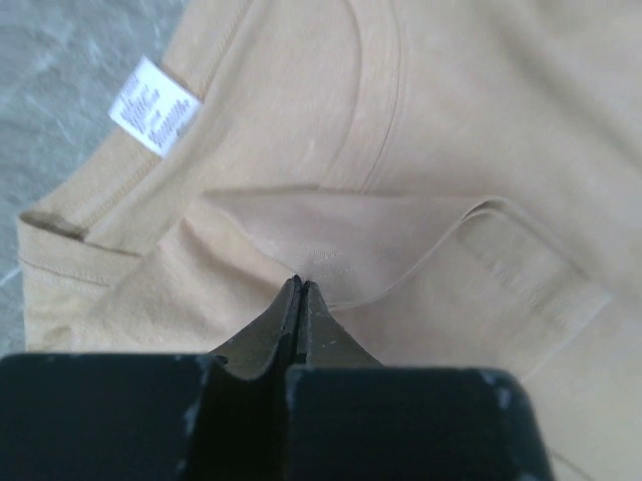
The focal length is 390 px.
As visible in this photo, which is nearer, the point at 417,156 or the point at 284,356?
the point at 284,356

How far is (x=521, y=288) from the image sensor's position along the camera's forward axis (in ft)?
0.625

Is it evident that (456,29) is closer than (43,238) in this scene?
Yes

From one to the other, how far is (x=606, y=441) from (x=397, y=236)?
16.5 cm

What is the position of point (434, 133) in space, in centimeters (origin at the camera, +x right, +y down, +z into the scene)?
(5.1, -4.9, 17.4)

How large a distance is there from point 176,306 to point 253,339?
117 mm

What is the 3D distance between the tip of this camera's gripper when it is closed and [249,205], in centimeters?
5.6

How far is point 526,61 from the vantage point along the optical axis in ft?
0.542

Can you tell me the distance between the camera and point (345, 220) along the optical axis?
183mm

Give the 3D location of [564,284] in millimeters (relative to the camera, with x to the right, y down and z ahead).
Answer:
(119, 20, 189)

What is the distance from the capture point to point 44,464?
2.9 cm

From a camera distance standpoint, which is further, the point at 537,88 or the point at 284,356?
the point at 537,88

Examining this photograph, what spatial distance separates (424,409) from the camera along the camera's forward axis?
0.031 m

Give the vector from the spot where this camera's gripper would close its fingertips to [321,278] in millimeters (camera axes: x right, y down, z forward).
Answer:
(7, -1, 35)

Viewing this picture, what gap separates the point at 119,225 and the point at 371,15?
15.1 cm

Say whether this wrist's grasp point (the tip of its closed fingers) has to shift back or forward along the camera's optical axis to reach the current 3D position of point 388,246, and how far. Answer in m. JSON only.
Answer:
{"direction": "forward", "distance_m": 0.033}

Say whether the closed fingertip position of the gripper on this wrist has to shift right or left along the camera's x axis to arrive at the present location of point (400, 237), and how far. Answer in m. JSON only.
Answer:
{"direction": "right", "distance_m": 0.043}

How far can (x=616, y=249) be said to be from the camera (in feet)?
0.603

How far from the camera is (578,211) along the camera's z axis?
0.591 ft

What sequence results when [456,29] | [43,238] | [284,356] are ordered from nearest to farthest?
1. [284,356]
2. [456,29]
3. [43,238]

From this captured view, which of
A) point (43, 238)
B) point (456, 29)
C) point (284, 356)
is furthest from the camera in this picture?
point (43, 238)

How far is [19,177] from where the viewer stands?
0.618 feet

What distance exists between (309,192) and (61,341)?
0.502ft

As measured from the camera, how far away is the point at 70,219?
19.2 centimetres

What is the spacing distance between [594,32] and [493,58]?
1.63 inches

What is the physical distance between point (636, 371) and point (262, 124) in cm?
22.4

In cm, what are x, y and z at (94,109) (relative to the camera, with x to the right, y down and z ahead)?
(-10.3, -6.1, 17.9)
